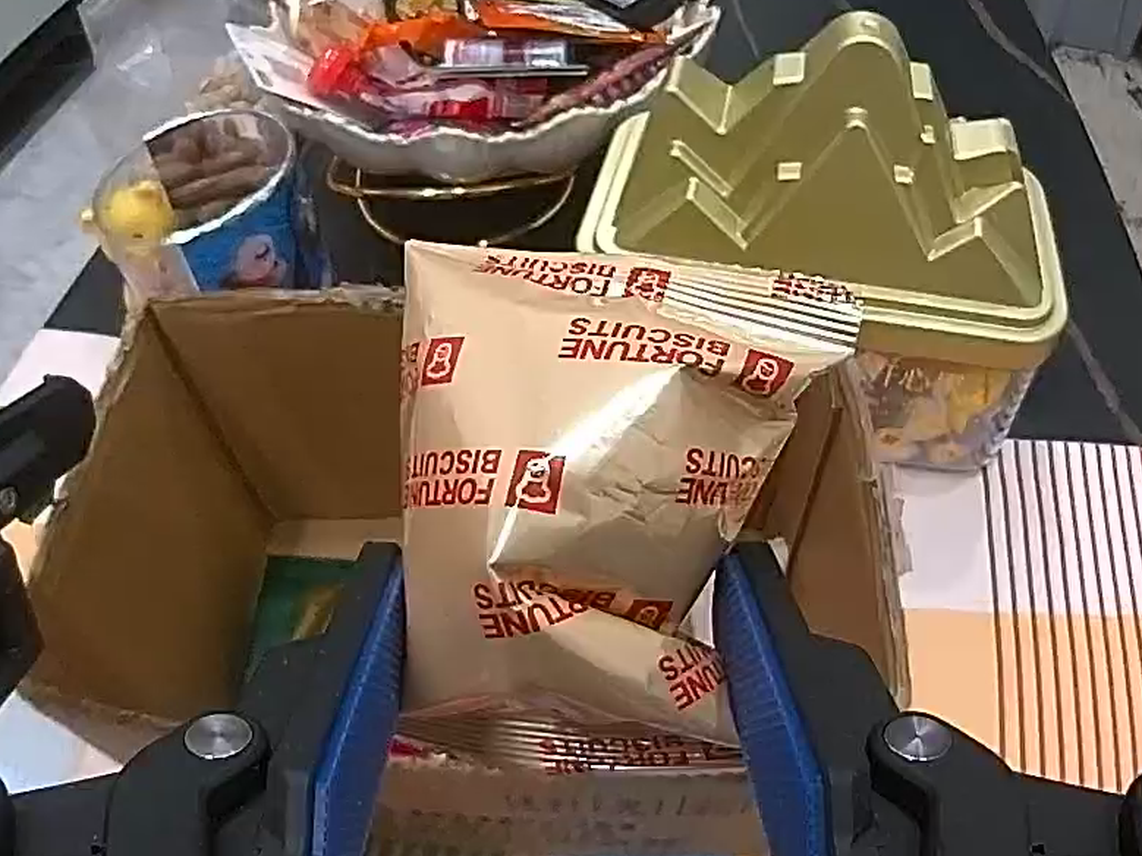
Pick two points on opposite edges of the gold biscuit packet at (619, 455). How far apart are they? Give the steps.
Actual span: about 6.2 cm
Edges: (598, 729), (635, 259)
Span in pixels = sqrt((635 - 598)^2 + (729 - 259)^2) = 471 px
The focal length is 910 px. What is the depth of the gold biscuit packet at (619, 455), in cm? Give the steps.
Depth = focal length * actual span / span in pixels = 910 * 6.2 / 471 = 12.0 cm
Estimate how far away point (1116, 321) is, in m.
0.460
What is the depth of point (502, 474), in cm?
10.8
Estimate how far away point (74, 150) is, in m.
1.425
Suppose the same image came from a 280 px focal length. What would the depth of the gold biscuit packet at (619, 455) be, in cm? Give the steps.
Depth = focal length * actual span / span in pixels = 280 * 6.2 / 471 = 3.7 cm
